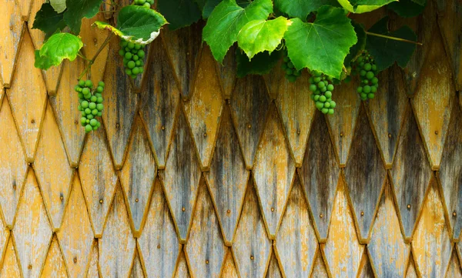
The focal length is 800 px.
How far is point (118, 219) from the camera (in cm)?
169.7
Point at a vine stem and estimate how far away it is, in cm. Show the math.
Location: (394, 38)
Edges: (366, 32), (423, 44)
Size in pixels = sqrt((423 - 366)**2 + (44 - 32)**2) = 58 px
Real size ~ 11.7 cm
Depth = focal length * real size / size in pixels = 800 * 11.7 / 58 = 161.4 cm
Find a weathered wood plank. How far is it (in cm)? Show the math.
Location: (227, 176)
Edges: (227, 105), (229, 244)
Size in pixels = sqrt((229 - 227)**2 + (244 - 105)**2) = 139 px
Real size ~ 29.5 cm
Depth = focal length * real size / size in pixels = 800 * 29.5 / 139 = 169.8 cm
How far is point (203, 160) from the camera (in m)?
1.691
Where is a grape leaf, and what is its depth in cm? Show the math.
Location: (136, 24)
Edges: (95, 25), (166, 22)
Size in pixels = sqrt((166 - 95)**2 + (25 - 22)**2) = 71 px
Real size ~ 13.3 cm
Depth = focal length * real size / size in pixels = 800 * 13.3 / 71 = 149.9 cm
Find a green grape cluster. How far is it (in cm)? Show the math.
Location: (90, 104)
Edges: (88, 80), (91, 130)
Size in pixels = sqrt((91 - 88)**2 + (130 - 80)**2) = 50 px
Real size ~ 9.8 cm
Depth = focal length * real size / size in pixels = 800 * 9.8 / 50 = 156.8 cm
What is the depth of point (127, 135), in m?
1.694
